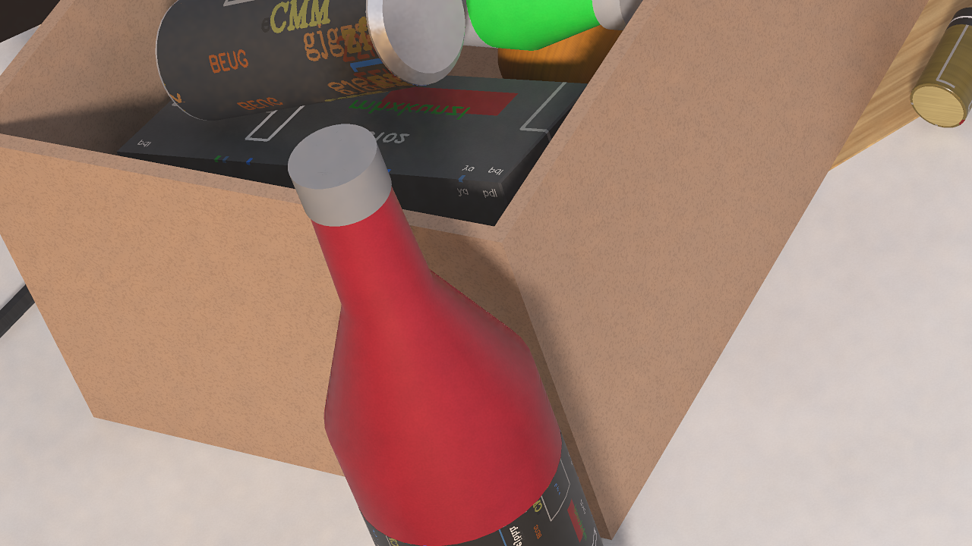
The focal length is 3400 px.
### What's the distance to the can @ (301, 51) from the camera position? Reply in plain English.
Relative to the camera, the can @ (301, 51) sits at a depth of 1.33 m.

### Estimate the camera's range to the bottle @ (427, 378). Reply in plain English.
The bottle @ (427, 378) sits 1.13 m from the camera.

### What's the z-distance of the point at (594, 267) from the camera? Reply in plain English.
In camera coordinates, the point at (594, 267) has a depth of 1.30 m.

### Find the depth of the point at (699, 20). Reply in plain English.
The picture puts the point at (699, 20) at a depth of 1.34 m.

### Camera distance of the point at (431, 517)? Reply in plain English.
The camera depth at the point at (431, 517) is 1.16 m.

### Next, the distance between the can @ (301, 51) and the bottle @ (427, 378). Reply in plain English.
A string stretched from the can @ (301, 51) to the bottle @ (427, 378) would measure 0.24 m.

